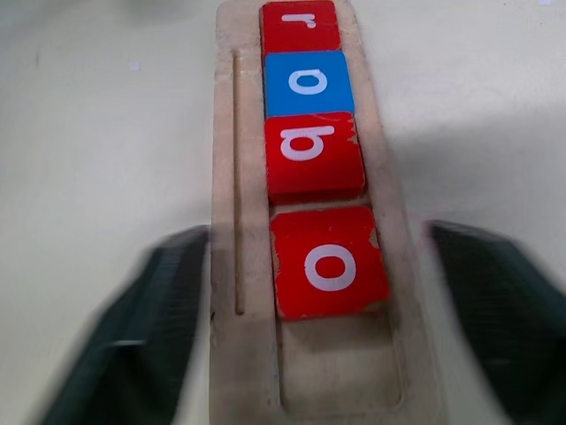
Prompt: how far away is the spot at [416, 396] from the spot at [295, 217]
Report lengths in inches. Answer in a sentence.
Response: The straight-line distance between the spot at [295, 217] and the spot at [416, 396] is 2in.

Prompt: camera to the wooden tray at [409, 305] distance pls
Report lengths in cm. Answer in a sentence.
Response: The camera sees the wooden tray at [409, 305] at a depth of 10cm.

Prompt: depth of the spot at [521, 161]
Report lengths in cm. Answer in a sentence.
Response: Looking through the camera, the spot at [521, 161] is about 12cm away.

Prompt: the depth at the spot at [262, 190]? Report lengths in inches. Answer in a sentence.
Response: Relative to the camera, the spot at [262, 190] sits at a depth of 4in.

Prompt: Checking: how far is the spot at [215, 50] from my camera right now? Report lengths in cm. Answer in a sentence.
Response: The distance from the camera to the spot at [215, 50] is 15cm.

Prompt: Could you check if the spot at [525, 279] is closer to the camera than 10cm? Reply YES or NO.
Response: YES

